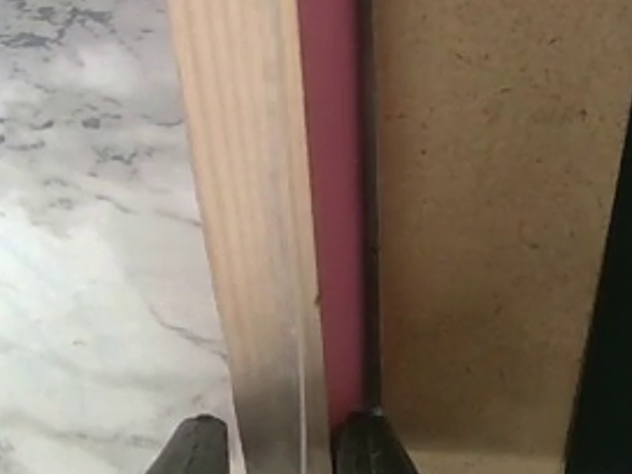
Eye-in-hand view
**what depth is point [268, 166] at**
The camera is 10.3 cm from point [268, 166].

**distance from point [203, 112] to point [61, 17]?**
Close to 3.8 cm.

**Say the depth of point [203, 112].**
10.3 cm from the camera.

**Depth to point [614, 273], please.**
Close to 11.6 cm.

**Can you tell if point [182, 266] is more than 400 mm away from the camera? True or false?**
false

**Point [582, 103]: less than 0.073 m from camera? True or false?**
false

